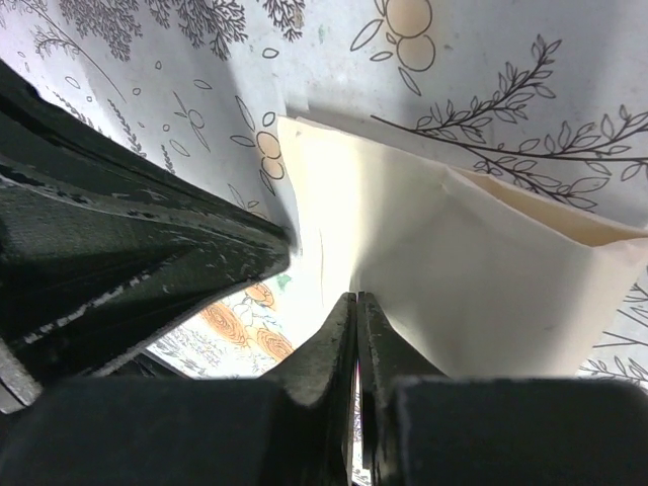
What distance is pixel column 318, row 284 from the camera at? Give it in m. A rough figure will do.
0.16 meters
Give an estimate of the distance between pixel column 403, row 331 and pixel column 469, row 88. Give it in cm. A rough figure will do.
8 centimeters
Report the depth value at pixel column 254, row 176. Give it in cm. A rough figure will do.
15 centimeters
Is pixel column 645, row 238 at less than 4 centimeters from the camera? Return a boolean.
false
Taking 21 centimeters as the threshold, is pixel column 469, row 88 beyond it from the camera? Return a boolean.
false
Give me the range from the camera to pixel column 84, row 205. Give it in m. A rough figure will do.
0.10 meters
